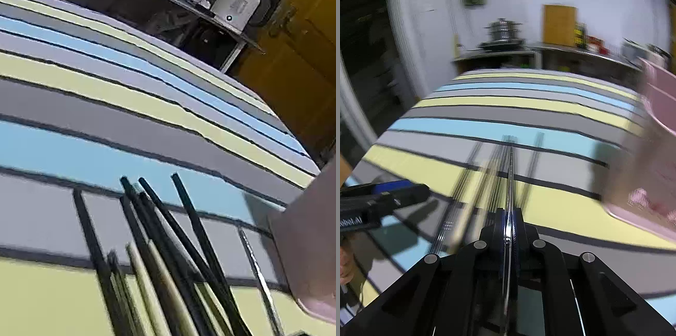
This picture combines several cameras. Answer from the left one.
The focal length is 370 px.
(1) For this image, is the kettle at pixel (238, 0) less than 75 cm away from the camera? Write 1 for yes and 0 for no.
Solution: 0
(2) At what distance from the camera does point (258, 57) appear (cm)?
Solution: The z-distance from the camera to point (258, 57) is 154.6 cm.
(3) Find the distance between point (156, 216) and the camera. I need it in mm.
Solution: From the lens, point (156, 216) is about 219 mm away.
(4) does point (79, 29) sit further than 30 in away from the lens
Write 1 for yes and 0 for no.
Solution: 0
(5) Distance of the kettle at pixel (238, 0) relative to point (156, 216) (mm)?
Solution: The distance separating point (156, 216) and the kettle at pixel (238, 0) is roughly 1255 mm.
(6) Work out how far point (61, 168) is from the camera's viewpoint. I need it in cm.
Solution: The depth of point (61, 168) is 20.3 cm.
